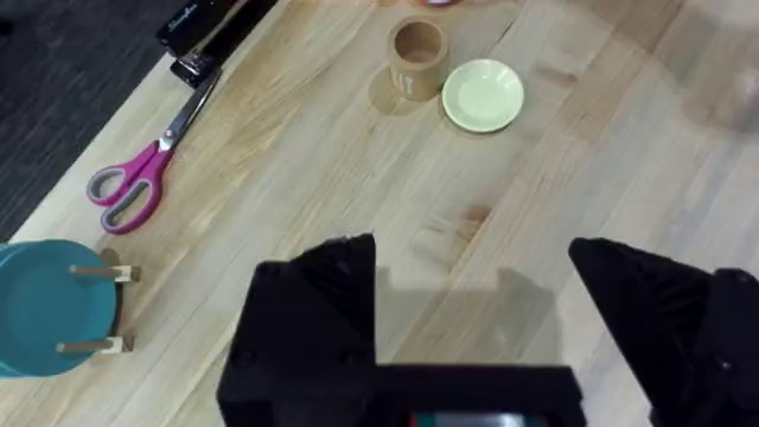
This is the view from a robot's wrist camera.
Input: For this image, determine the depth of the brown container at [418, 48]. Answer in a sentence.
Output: The distance from the camera to the brown container at [418, 48] is 43.1 cm.
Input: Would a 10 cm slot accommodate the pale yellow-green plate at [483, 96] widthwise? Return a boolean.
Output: true
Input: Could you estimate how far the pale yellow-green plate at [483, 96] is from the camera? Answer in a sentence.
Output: Relative to the camera, the pale yellow-green plate at [483, 96] sits at a depth of 43.5 cm.
